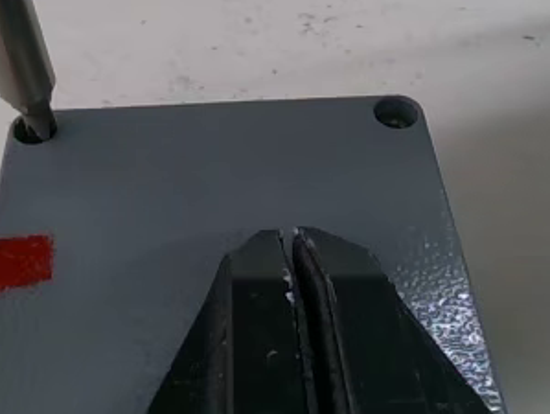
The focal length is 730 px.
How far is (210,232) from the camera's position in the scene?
0.11 m

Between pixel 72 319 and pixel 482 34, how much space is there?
17.9 centimetres

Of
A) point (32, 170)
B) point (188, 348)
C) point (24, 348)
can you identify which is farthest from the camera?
point (32, 170)

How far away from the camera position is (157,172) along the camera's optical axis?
0.398ft

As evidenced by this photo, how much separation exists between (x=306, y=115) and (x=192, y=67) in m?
0.10

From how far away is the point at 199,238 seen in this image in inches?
4.42

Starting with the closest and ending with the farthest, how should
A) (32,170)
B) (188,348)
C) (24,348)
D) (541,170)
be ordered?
(188,348) → (24,348) → (32,170) → (541,170)

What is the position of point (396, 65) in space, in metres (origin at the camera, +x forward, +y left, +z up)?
(0.226, -0.037, 0.044)

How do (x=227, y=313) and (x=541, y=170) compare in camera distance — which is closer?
(x=227, y=313)

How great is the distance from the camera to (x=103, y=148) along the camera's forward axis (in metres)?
0.12

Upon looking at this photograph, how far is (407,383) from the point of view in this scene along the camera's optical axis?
0.07 m

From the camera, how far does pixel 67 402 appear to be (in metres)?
0.10

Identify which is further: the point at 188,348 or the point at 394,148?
the point at 394,148

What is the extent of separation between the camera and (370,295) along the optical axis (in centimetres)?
7.8

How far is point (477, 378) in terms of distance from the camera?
94 millimetres

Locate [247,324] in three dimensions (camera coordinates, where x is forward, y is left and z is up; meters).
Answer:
(0.075, 0.003, -0.012)

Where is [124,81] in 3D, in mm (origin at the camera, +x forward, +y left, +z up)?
(218, 46, 38)

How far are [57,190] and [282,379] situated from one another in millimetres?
65

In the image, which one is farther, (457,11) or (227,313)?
(457,11)

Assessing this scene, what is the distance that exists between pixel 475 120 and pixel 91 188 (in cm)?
13.0

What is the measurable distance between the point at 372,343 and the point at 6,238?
0.07m

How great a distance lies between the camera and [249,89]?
21.7cm
